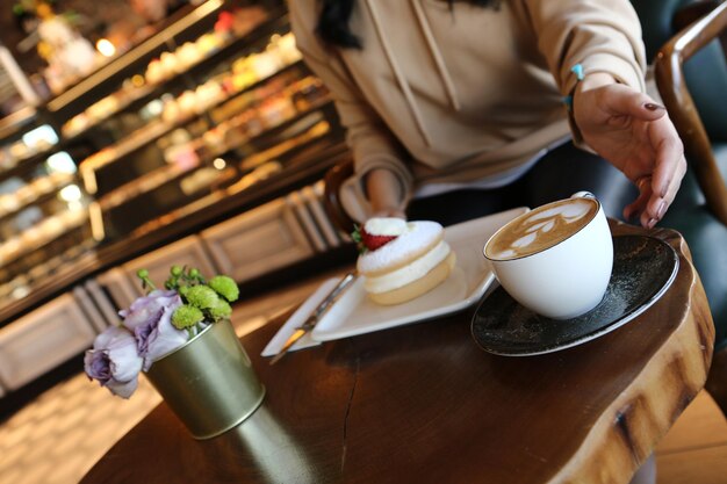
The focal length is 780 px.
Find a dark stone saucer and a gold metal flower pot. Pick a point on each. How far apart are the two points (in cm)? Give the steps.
Dark stone saucer: at (613, 310), depth ≈ 55.3 cm
Gold metal flower pot: at (209, 382), depth ≈ 65.3 cm
Gap in the image plane ≈ 31.3 cm
Depth gap = 65.3 - 55.3 = 10.0 cm
Straight-line distance = √(gap in the image plane² + depth gap²) = √(31.3² + 10.0²) = 32.9 cm
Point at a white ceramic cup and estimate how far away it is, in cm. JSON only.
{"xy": [560, 268], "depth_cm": 53.9}
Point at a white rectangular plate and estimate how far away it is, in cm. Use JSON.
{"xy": [430, 303], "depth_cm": 70.4}
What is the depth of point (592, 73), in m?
0.74
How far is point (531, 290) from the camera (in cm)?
55.6
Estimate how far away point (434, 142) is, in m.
1.05
